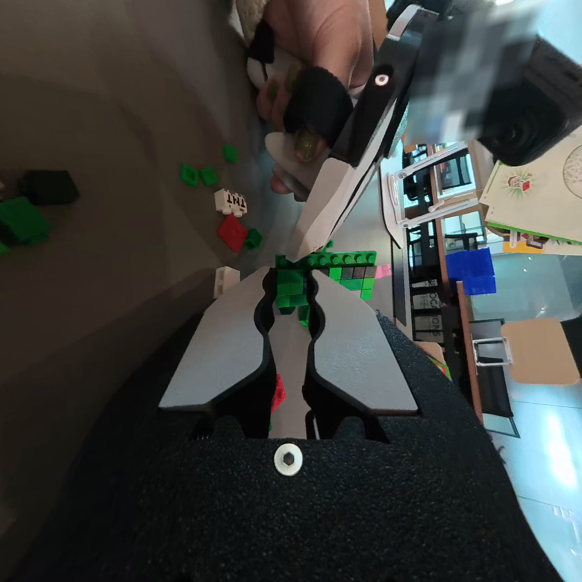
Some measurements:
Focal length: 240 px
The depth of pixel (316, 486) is five centimetres.
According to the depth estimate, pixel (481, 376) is two hundred two centimetres from the camera.
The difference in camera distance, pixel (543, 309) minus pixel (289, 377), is two hundred eighty-two centimetres.
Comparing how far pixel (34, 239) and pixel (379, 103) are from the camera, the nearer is pixel (34, 239).
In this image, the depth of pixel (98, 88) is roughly nine centimetres.
